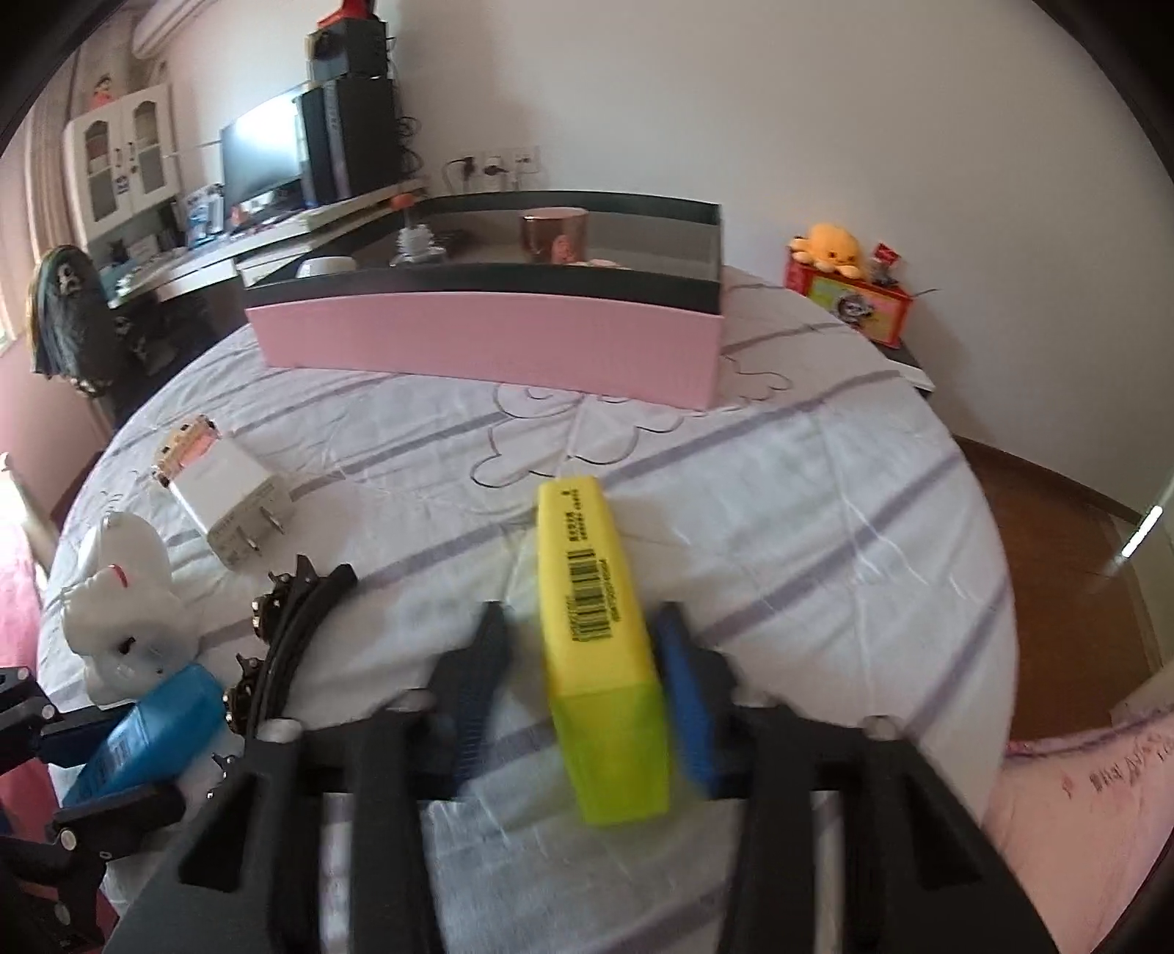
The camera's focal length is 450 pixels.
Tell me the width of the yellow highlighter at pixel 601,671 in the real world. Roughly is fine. The yellow highlighter at pixel 601,671: about 24 millimetres.
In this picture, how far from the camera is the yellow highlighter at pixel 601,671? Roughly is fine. Maybe 93 millimetres.
